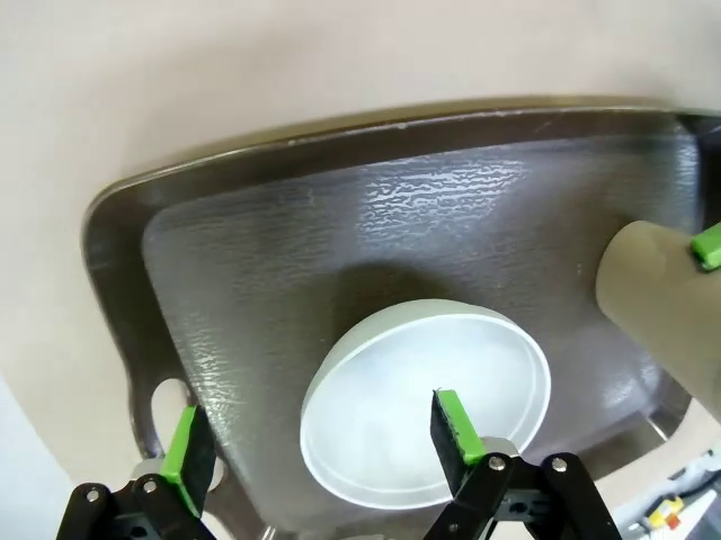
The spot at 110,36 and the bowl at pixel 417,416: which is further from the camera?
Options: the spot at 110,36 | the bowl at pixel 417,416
the bowl at pixel 417,416
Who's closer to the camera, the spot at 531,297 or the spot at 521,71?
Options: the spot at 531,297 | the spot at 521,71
the spot at 521,71
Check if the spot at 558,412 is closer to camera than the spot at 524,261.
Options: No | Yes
No
